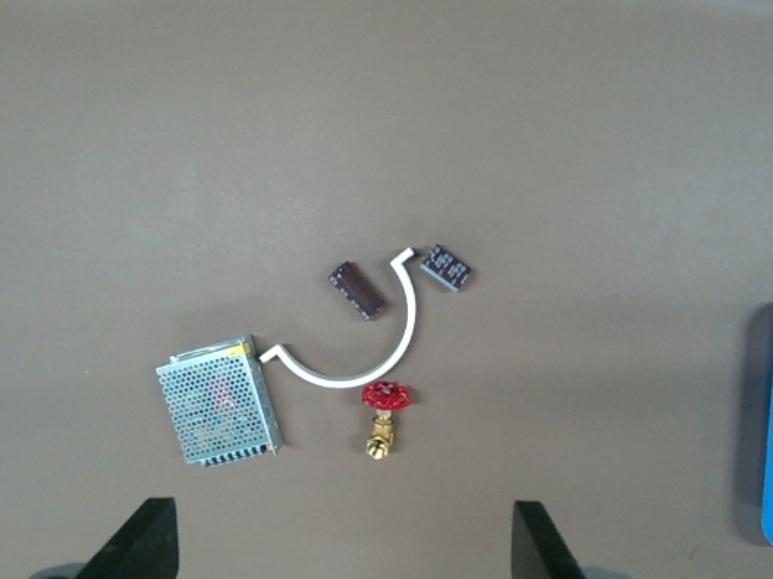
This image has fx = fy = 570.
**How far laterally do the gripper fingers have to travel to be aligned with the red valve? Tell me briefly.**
That's 1.0 cm to the right.

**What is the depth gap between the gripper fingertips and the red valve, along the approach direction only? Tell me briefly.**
Estimated 42.1 cm.

